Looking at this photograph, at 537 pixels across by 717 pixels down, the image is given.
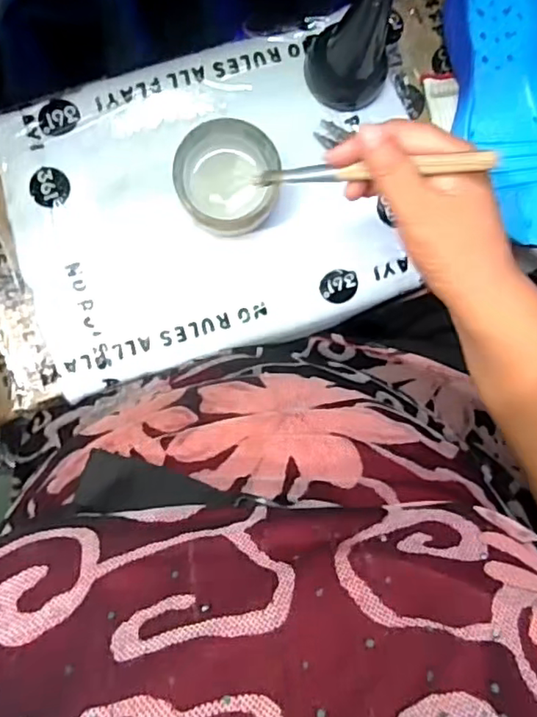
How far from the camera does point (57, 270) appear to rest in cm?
48.4

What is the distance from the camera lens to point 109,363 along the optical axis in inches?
19.37

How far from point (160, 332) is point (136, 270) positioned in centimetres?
5.6

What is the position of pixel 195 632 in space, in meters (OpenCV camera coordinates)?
(-0.024, 0.091, 0.208)

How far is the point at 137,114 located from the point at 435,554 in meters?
0.41

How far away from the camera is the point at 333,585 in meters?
0.22

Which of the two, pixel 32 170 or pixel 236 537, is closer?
pixel 236 537

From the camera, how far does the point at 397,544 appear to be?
242mm

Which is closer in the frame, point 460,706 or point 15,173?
point 460,706

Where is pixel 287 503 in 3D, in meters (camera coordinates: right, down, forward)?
(0.010, 0.073, 0.310)

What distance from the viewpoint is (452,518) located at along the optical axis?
0.859 feet

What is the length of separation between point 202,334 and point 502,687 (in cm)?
34.5

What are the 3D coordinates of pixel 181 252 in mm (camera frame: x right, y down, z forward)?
(-74, -91, 490)

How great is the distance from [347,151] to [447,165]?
57 millimetres

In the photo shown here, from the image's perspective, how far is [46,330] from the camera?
49.1cm

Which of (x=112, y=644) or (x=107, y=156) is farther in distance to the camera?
(x=107, y=156)

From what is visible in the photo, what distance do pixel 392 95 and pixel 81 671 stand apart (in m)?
0.47

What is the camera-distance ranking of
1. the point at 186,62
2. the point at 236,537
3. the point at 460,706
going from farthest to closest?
the point at 186,62 → the point at 236,537 → the point at 460,706

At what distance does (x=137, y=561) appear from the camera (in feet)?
0.77

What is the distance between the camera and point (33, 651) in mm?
208

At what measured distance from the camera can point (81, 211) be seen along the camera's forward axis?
0.48m

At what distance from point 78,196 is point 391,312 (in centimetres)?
32.4

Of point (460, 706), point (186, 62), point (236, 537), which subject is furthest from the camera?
point (186, 62)
